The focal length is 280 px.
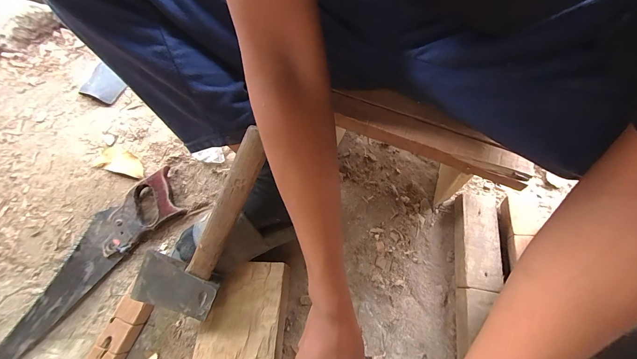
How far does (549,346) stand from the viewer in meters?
0.181

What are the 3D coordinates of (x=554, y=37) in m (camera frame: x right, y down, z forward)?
(0.191, -0.115, 0.225)

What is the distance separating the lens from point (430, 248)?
46.7 centimetres

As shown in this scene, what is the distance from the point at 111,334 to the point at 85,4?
436 mm

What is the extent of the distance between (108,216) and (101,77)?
1.120ft

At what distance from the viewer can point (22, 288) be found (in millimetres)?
466

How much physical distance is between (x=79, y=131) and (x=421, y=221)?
2.327 feet

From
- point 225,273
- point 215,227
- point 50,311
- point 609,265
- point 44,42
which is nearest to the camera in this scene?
point 609,265

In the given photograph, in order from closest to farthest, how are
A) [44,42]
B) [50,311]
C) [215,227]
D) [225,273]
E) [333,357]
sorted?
[333,357] → [215,227] → [225,273] → [50,311] → [44,42]

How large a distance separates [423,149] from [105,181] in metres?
0.578

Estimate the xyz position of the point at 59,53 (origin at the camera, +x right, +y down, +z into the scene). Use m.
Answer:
(-0.641, -0.312, 0.690)

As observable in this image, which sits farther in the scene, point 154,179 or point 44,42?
point 44,42

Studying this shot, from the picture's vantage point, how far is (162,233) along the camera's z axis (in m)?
0.494

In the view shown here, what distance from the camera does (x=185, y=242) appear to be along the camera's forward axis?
39.8 cm

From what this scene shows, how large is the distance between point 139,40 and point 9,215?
1.630ft

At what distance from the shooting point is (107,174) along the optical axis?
0.536 metres

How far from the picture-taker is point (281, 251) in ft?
1.513

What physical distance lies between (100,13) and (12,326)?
50.2 centimetres

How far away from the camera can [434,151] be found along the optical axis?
38.3 cm

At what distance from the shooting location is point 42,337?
438mm

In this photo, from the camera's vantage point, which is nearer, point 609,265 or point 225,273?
point 609,265

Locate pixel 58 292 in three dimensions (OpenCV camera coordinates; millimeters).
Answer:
(-426, 185, 454)

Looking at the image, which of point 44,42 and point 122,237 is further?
point 44,42
